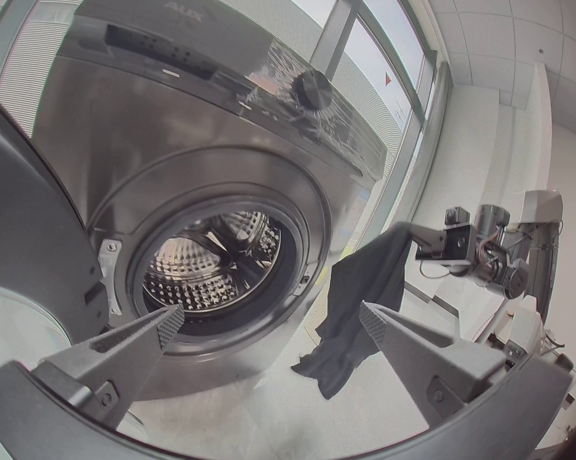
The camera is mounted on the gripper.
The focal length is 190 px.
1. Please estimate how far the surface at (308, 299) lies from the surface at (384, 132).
173.8 cm.
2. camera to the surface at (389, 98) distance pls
137.5 cm.
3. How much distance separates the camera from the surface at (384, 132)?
154.0 cm.
